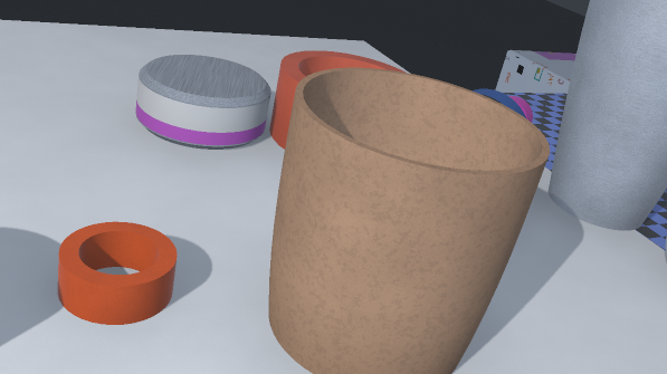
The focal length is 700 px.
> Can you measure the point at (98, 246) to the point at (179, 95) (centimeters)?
~14 cm.
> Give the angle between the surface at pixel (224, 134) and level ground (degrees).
~90 degrees.
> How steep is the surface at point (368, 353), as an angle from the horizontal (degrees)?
~84 degrees.
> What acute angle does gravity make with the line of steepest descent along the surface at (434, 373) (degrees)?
~8 degrees.
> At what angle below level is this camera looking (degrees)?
~27 degrees.
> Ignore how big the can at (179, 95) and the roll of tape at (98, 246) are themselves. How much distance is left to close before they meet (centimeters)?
~12 cm.
